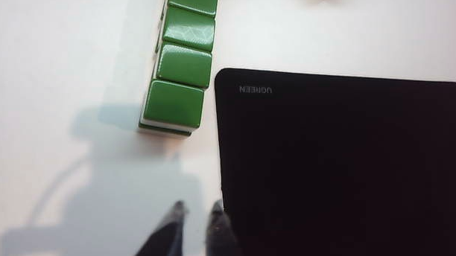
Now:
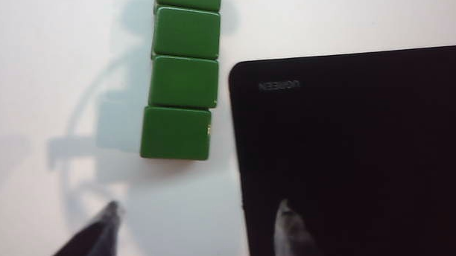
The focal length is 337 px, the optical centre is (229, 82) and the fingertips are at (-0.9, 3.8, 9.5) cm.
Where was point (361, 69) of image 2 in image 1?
[320, 86]
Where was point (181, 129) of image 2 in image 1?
[179, 100]
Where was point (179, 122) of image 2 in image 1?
[179, 95]
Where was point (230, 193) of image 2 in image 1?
[211, 175]
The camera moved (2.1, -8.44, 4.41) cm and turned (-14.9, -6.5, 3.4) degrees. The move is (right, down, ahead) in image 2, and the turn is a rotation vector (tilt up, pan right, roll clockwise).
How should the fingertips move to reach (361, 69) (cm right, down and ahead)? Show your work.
In image 1: (320, 86)
Lens distortion: small
Without the rotation = (320, 86) rotated by (14.9, 6.5, -3.4) degrees = (364, -12)
Parallax in y = -12 − 69 = -81 px
Pixels from centre = -12 − 82 = -94 px
Depth = (focal length × move down − pixels from centre × move ahead) ÷ parallax = (337 × (-8.44) − (-94) × 4.41) ÷ (-81) = (-2844.28 − (-414.54)) ÷ (-81) = -2429.74 ÷ (-81) = 30.0 cm
Right of the camera = (x − centre x) × depth ÷ focal length = (361 − 229) × 30.0 ÷ 337 = 11.8 cm
Down from the camera = (y − centre y) × depth ÷ focal length = (69 − 82) × 30.0 ÷ 337 = -1.2 cm
From the fingertips = (right, down, depth) − fingertips = (11.8, -1.2, 30.0) − (-0.9, 3.8, 9.5) = (12.7, -5.0, 20.5) cm
Would closing now pinch that exact spot? no
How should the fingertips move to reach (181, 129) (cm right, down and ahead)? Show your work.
In image 1: (179, 100)
Lens distortion: small
Without the rotation = (179, 100) rotated by (14.9, 6.5, -3.4) degrees = (216, 13)
Parallax in y = 13 − 129 = -116 px
Pixels from centre = 13 − 82 = -69 px
Depth = (focal length × move down − pixels from centre × move ahead) ÷ parallax = (337 × (-8.44) − (-69) × 4.41) ÷ (-116) = (-2844.28 − (-304.29)) ÷ (-116) = -2539.99 ÷ (-116) = 21.9 cm
Right of the camera = (x − centre x) × depth ÷ focal length = (181 − 229) × 21.9 ÷ 337 = -3.1 cm
Down from the camera = (y − centre y) × depth ÷ focal length = (129 − 82) × 21.9 ÷ 337 = 3.1 cm
From the fingertips = (right, down, depth) − fingertips = (-3.1, 3.1, 21.9) − (-0.9, 3.8, 9.5) = (-2.2, -0.7, 12.4) cm
Would closing now pinch that exact spot? no
